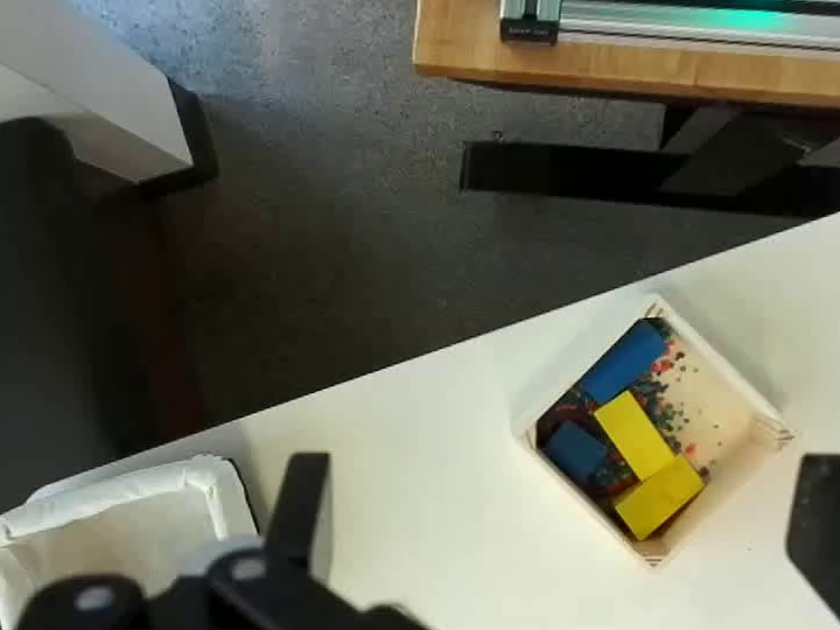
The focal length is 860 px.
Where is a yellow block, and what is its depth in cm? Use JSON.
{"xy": [642, 446], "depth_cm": 59.2}
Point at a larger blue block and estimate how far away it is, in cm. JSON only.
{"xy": [627, 362], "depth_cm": 58.5}
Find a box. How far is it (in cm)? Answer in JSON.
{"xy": [735, 428], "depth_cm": 59.8}
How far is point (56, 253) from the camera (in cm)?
92.5
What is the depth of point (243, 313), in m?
1.415
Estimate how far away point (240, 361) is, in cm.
142.3
